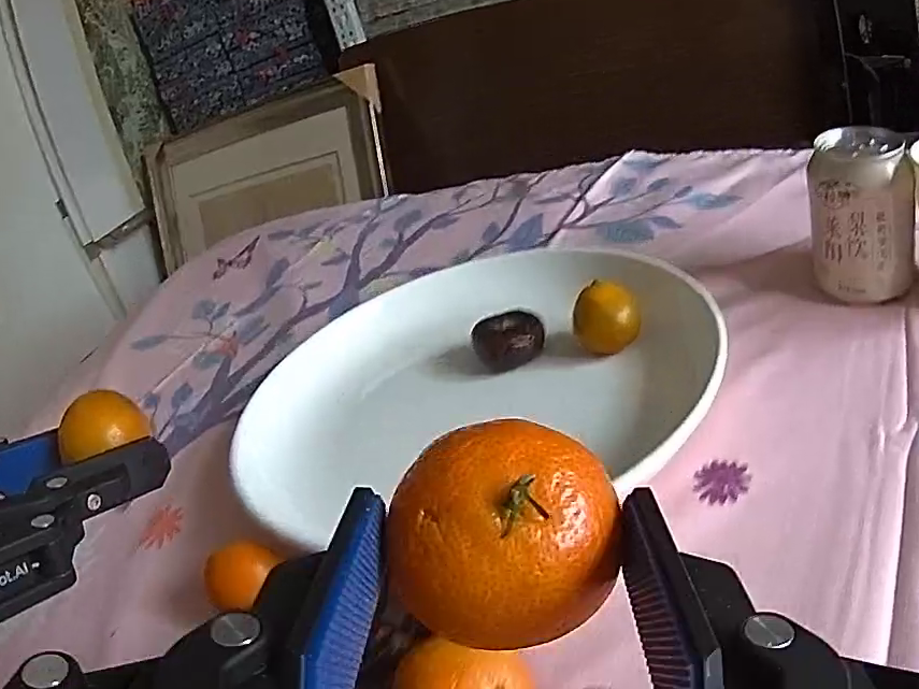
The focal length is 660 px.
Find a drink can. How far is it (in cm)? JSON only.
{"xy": [862, 175], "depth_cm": 30.4}
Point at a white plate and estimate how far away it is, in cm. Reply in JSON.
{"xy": [354, 403], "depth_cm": 38.0}
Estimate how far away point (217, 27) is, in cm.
132.3
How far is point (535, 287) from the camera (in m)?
0.417
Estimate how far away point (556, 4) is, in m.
1.056
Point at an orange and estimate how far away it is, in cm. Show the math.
Location: (503, 519)
Endpoints: (385, 534), (619, 534)
Apparent size = 619 - 385 = 234 px
True size ~ 4.1 cm
Distance from the camera = focal length * true size / apparent size = 660 * 4.1 / 234 = 11.6 cm
